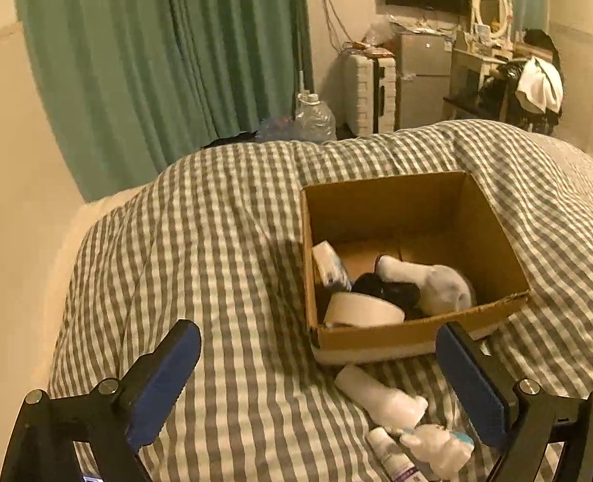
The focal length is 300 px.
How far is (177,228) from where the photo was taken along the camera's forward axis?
0.381m

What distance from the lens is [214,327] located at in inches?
11.28

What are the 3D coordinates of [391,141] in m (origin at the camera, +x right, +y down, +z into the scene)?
(0.169, -0.180, 0.502)

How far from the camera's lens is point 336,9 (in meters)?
1.680

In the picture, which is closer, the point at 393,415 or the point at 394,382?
the point at 393,415

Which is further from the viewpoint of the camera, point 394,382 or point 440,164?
point 440,164

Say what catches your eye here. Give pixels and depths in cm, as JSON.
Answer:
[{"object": "tube", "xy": [408, 478], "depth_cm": 19.0}, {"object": "small fridge", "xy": [420, 75], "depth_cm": 169.2}, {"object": "open cardboard box", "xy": [501, 247], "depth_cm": 27.5}, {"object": "bed cover", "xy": [211, 277], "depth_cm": 33.5}, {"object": "white-blue packet", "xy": [330, 264], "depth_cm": 32.1}, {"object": "suitcase", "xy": [371, 93], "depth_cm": 173.3}]

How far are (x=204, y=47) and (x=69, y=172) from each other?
1680 millimetres

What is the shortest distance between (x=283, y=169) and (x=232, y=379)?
32.2 cm

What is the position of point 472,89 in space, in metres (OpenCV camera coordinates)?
(1.269, -1.117, 1.729)

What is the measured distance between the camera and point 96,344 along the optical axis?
30.0cm

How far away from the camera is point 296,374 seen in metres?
0.277

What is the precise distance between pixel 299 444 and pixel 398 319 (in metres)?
0.150

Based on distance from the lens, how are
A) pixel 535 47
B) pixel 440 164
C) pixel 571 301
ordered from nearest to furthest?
pixel 571 301, pixel 440 164, pixel 535 47

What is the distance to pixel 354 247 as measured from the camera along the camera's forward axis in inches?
16.47

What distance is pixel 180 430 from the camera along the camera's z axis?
19.6 cm

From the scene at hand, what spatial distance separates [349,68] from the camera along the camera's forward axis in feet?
5.811

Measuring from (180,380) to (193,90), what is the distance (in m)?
2.286
